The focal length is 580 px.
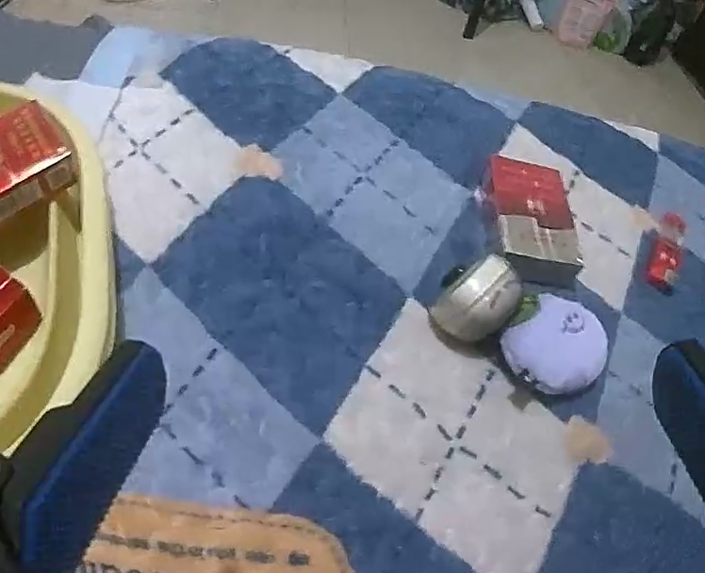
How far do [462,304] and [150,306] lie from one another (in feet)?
0.526

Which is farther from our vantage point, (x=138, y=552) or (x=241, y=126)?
(x=241, y=126)

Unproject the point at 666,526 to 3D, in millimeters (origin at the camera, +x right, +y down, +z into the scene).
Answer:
(165, 139, 267)

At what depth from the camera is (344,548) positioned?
0.242 m

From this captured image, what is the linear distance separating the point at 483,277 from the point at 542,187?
0.391 feet

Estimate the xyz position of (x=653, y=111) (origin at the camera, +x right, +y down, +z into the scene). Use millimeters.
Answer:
(999, -554, 1684)

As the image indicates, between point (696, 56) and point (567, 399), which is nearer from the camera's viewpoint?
point (567, 399)

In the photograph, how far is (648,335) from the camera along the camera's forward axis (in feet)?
1.131

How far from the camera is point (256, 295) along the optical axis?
31.0 centimetres

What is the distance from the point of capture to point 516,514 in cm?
26.6

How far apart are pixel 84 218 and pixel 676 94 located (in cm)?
216.1

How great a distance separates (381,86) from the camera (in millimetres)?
437

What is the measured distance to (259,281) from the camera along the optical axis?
12.38 inches

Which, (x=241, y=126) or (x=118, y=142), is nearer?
(x=118, y=142)

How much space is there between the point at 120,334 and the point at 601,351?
0.833 feet

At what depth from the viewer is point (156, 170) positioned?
0.341 meters

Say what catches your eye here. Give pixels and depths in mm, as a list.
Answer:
- yellow basin [86,276]: 248 mm

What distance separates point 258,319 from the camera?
0.991ft
